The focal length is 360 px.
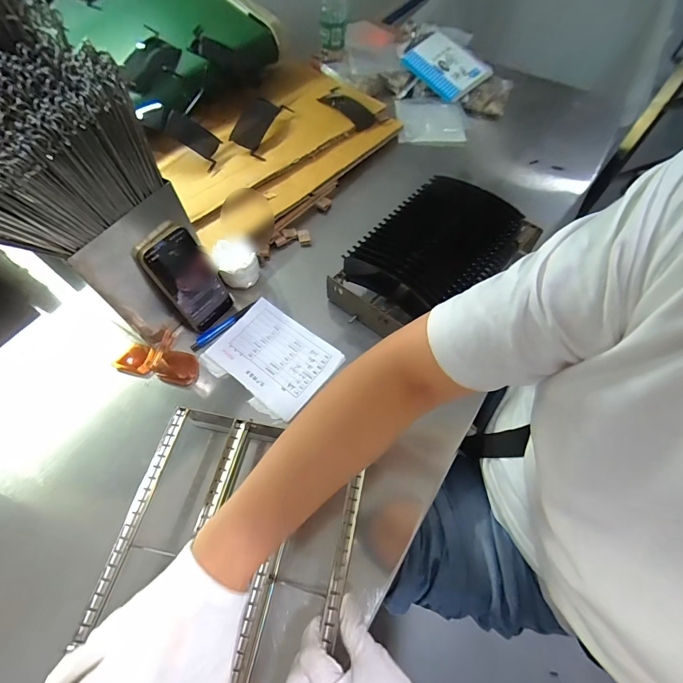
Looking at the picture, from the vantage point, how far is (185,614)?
0.278 metres

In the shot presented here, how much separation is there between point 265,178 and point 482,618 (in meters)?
0.783

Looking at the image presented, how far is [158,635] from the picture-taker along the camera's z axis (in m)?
0.274

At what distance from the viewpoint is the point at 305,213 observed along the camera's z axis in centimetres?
69.3

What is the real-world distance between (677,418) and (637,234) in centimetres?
10.2

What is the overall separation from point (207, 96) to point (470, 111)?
60.3 cm

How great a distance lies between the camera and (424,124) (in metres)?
0.825

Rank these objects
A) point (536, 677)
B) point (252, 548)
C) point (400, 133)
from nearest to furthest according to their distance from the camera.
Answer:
point (252, 548) < point (400, 133) < point (536, 677)

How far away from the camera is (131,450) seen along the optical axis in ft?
1.617

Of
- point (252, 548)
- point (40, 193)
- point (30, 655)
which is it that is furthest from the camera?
point (30, 655)

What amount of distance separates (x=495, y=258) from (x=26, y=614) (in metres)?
0.868

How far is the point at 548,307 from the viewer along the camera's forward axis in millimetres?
222

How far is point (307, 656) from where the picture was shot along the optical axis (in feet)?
1.010

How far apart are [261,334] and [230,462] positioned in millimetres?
210

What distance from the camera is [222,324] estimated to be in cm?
57.0

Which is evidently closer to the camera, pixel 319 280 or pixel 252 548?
pixel 252 548

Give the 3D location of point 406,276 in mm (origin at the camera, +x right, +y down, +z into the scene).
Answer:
(84, -84, 467)

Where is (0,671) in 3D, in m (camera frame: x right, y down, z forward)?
(-0.456, 0.442, 0.480)

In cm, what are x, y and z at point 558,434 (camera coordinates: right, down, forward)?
(16.0, 6.8, 26.3)

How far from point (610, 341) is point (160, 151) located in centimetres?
82.8

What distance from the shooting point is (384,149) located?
2.629 ft

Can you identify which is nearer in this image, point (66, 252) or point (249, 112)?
point (66, 252)

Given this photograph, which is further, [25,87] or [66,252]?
[66,252]
